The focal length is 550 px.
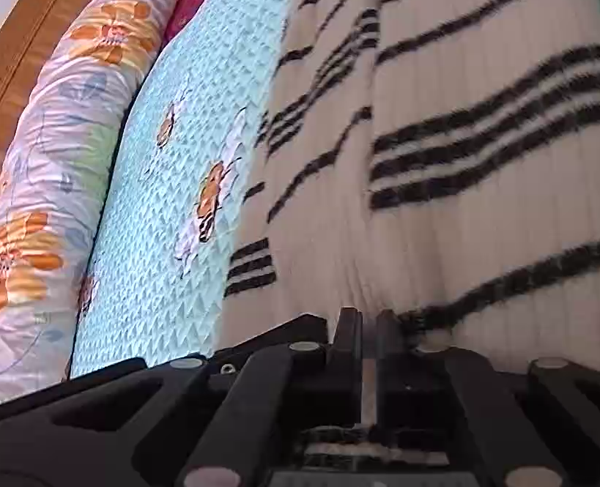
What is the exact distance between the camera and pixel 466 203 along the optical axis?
13.3 centimetres

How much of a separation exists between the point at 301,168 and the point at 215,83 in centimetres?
44.5

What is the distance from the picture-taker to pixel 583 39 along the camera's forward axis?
11.7 centimetres

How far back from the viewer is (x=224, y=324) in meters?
0.261

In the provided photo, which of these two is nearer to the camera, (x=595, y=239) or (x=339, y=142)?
(x=595, y=239)

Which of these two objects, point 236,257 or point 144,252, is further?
point 144,252

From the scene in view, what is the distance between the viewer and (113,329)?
0.665 meters

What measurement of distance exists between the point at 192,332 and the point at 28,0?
152.7 centimetres

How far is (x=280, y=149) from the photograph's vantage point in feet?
0.785

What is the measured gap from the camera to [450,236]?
0.134 meters

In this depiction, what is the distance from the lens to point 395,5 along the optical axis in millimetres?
186

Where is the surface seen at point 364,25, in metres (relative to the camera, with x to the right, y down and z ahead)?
(0.024, -0.085, 0.200)

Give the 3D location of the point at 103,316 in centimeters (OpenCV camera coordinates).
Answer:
(-28.9, 11.0, 76.1)

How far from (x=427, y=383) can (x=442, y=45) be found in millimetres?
111

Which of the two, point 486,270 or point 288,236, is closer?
point 486,270

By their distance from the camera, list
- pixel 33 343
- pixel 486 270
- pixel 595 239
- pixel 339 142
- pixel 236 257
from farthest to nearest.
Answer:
pixel 33 343 → pixel 236 257 → pixel 339 142 → pixel 486 270 → pixel 595 239

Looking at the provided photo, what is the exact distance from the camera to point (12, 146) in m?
1.018

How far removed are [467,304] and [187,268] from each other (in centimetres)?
34.3

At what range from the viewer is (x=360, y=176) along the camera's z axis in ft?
0.548

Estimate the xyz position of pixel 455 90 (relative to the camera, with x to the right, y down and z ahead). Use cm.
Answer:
(4.4, -4.4, 14.8)

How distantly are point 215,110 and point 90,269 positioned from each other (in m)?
0.517

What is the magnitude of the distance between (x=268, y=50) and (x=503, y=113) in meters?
0.352

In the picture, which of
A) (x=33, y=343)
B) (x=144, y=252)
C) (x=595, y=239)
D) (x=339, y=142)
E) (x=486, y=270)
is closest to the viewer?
(x=595, y=239)
